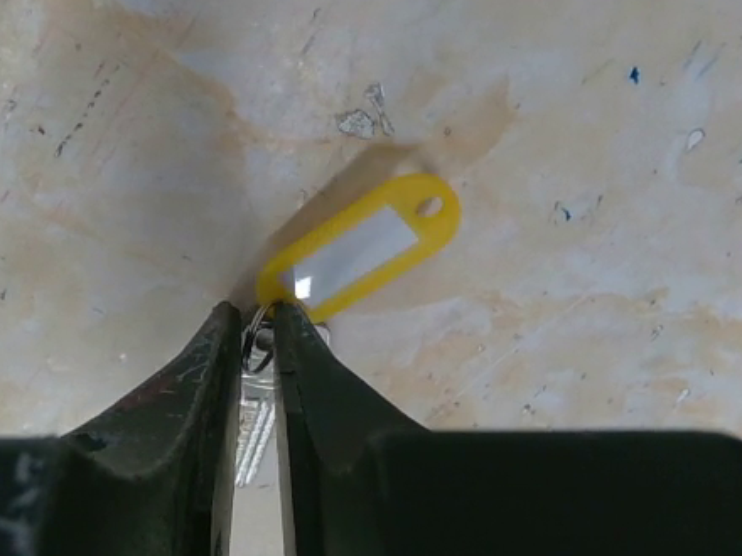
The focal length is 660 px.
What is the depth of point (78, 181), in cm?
13.0
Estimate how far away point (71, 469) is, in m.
0.033
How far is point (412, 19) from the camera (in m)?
0.129
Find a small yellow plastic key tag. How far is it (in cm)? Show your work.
Position in the image: (398, 224)
Edges: (281, 301), (452, 190)
Size in pixels = sqrt((452 - 281)^2 + (301 - 190)^2) = 204 px
Physical size: about 4.6 cm
Depth = focal length * physical size / size in pixels = 660 * 4.6 / 204 = 14.9 cm
